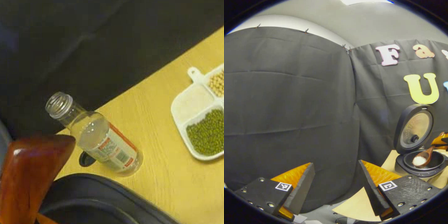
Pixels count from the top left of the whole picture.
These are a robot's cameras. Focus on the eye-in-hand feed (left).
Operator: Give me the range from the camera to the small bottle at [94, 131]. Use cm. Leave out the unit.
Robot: 32
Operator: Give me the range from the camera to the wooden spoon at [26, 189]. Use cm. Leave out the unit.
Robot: 9
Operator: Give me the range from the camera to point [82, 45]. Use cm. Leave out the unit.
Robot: 56
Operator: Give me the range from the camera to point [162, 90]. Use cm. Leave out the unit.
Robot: 51
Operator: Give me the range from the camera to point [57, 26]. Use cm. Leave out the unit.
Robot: 52
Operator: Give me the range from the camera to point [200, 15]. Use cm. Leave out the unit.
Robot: 51
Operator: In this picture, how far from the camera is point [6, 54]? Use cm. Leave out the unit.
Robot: 52
